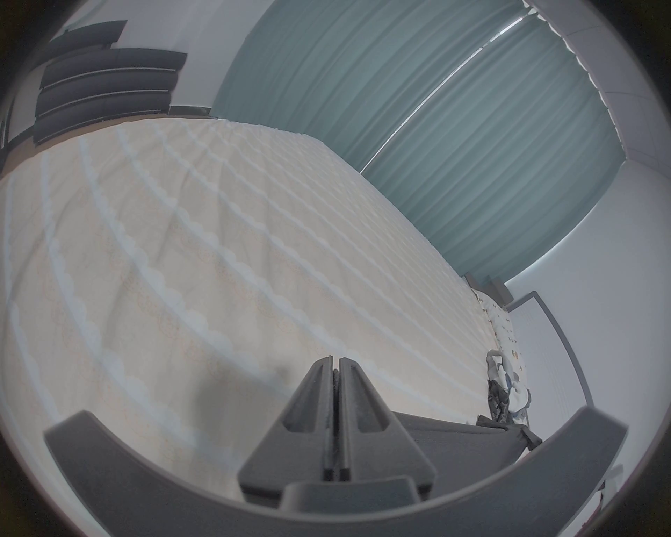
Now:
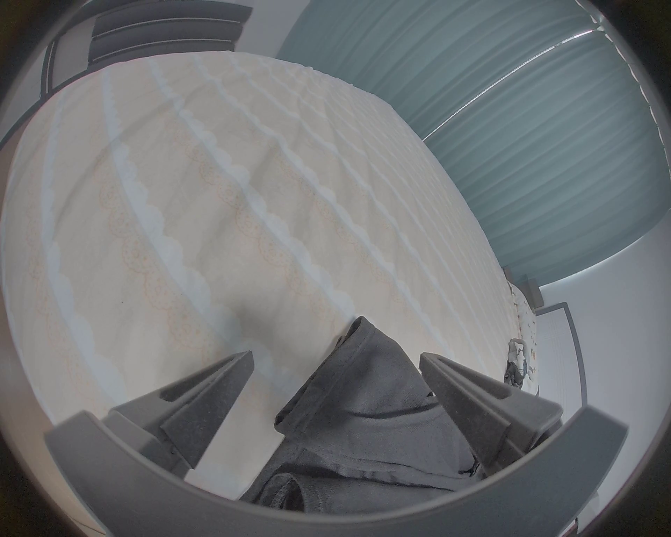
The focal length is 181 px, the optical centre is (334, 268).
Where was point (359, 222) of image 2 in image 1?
[242, 344]
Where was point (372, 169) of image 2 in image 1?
[272, 247]
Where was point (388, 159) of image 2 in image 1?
[302, 219]
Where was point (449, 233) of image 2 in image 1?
[391, 281]
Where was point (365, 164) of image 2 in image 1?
[261, 244]
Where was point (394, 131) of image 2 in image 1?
[321, 174]
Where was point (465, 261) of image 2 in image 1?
[415, 305]
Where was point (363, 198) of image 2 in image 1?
[252, 301]
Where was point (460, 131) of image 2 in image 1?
[396, 155]
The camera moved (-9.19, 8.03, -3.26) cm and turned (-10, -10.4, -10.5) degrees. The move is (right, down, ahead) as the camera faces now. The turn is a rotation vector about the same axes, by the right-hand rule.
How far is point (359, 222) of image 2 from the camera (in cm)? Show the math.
In image 1: (242, 344)
Lens distortion: too large to triangulate
Depth ≈ 20.2 cm
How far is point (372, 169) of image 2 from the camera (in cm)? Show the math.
In image 1: (272, 247)
Lens distortion: too large to triangulate
Depth ≈ 27.3 cm
